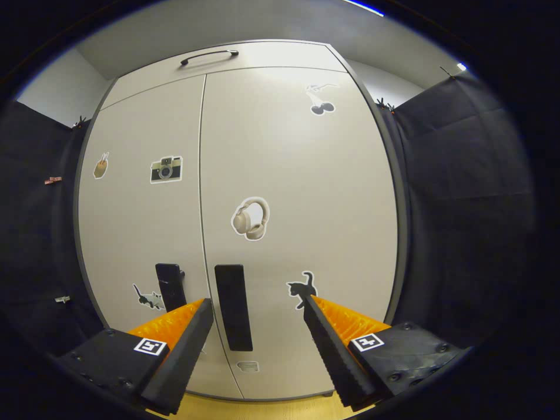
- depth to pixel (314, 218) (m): 0.22
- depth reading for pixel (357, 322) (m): 0.09
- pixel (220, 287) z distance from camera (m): 0.18
